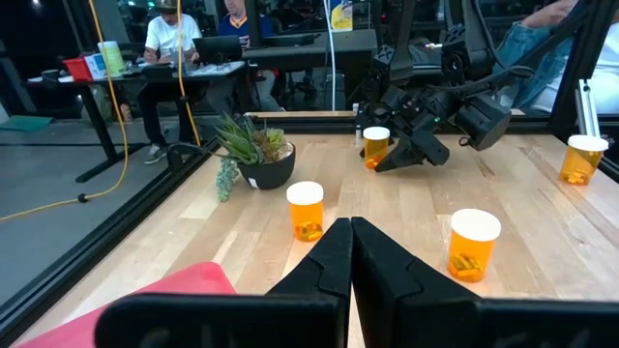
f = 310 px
I'm curious how wide the white cap at pixel (476, 223) is. [cm] Roughly is fine.
5
What distance separates the white cap at pixel (476, 223) from the camera in cm? Roughly is fine.
31
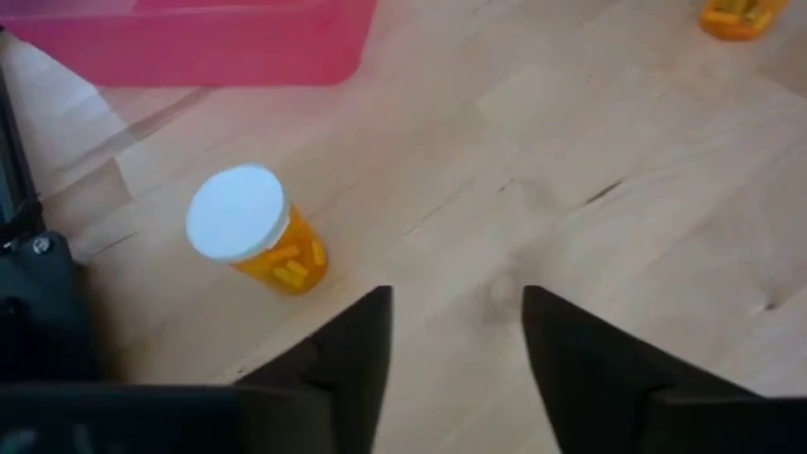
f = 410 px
I'm curious how wide the pill bottle at pixel (247, 228) is. [cm] Roughly is fine.
4
What distance separates the pill bottle at pixel (247, 228) from the camera in cm? Roughly is fine.
17
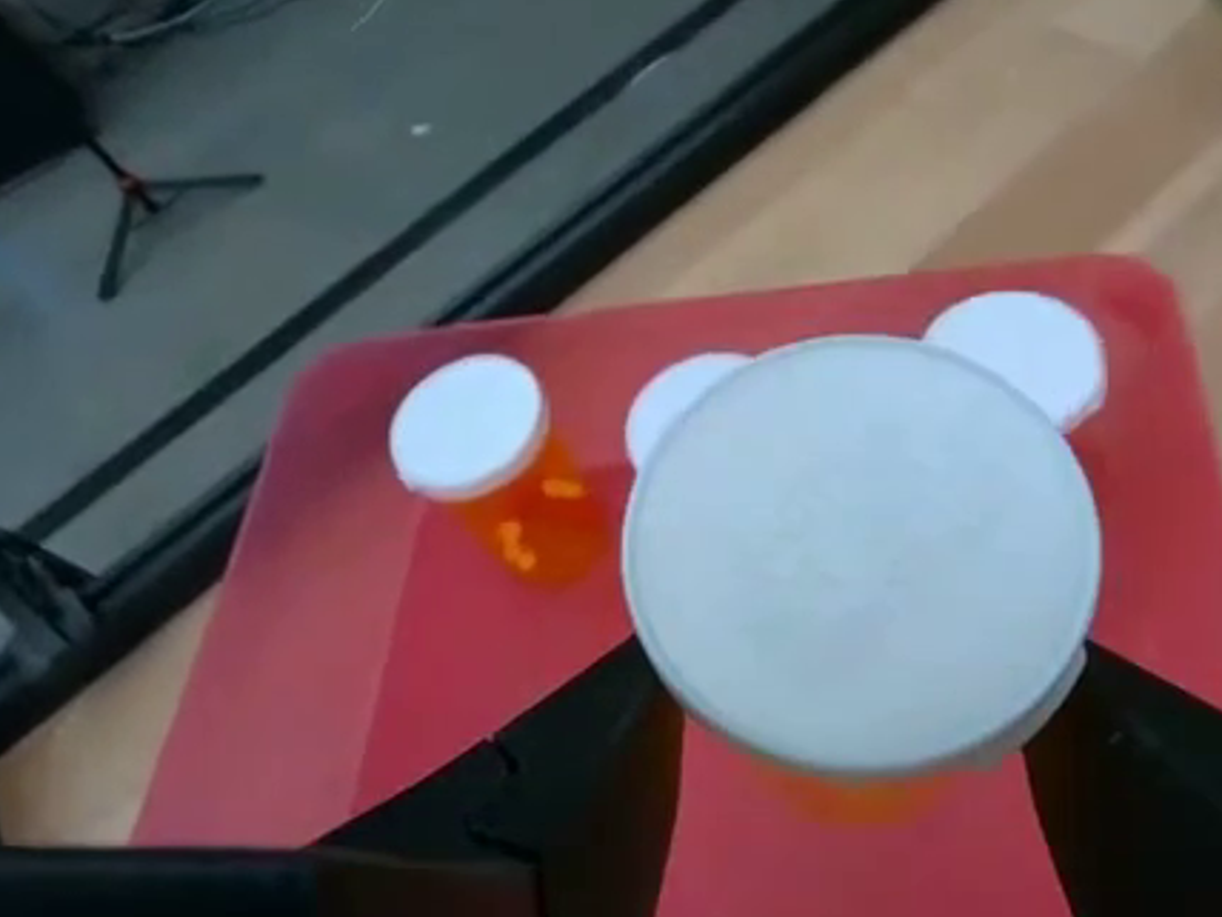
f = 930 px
What distance separates the white cap at pixel (863, 547) from the camera in cm? Roughly is fine.
8
